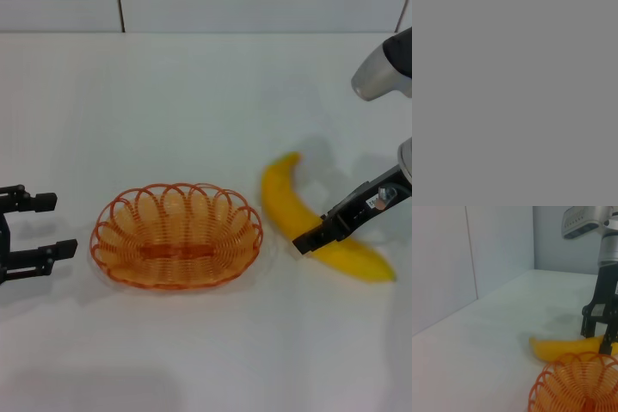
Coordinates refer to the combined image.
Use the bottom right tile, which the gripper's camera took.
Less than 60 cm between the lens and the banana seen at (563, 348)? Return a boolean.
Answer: true
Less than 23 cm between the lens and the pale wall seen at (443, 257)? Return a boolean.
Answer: false
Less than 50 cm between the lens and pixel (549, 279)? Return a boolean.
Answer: false
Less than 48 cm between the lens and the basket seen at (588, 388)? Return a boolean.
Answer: true
